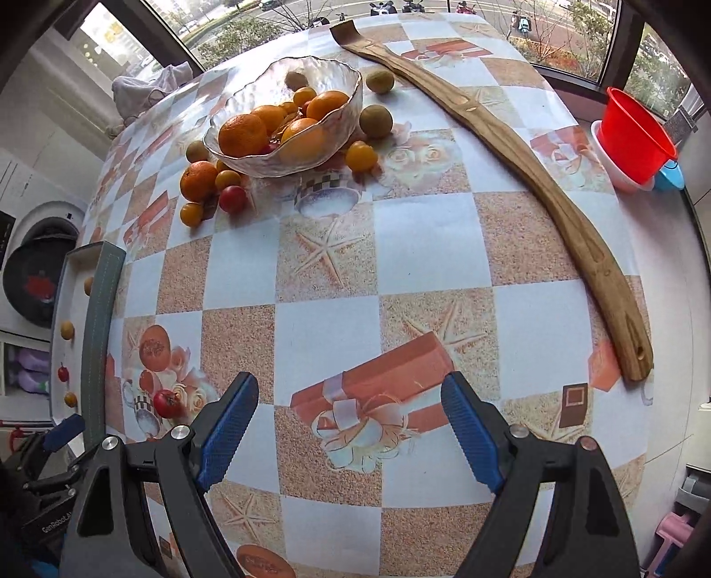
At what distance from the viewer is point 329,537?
12.8 centimetres

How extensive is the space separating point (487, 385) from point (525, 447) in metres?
0.072

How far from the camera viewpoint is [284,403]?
6.13 inches

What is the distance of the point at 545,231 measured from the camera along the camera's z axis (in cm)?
13.5

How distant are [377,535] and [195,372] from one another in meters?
0.171

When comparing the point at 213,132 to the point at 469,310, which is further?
the point at 213,132

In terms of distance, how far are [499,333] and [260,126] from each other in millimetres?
205

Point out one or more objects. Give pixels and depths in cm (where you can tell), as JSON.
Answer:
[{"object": "glass bowl", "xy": [248, 102]}, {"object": "long wooden shoehorn", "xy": [533, 164], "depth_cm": 13.4}, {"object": "red plastic basin", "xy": [635, 134]}]

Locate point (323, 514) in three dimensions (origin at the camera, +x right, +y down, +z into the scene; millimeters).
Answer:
(-16, 132, 134)

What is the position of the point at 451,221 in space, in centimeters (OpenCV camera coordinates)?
(6.3, -5.0, 15.3)

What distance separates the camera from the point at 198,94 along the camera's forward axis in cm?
29.3

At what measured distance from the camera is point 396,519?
0.404 ft

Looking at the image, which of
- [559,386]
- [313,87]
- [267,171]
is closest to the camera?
[559,386]

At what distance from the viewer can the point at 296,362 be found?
0.160m

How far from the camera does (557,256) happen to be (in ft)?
0.428

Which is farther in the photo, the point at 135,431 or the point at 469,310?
the point at 135,431

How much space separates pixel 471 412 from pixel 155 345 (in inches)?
9.54

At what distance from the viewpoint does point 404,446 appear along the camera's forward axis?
134mm
